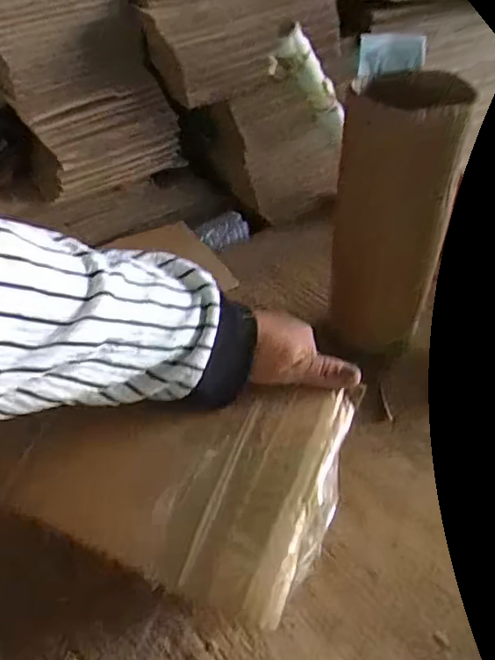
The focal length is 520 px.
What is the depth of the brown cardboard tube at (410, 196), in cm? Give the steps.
Endpoints: (418, 70), (358, 353)
True size ≈ 31.9 cm
Size in the image = √((418 - 358)² + (353 - 70)²) = 289 px
Depth = focal length · true size / size in the image = 520 · 31.9 / 289 = 57.4 cm
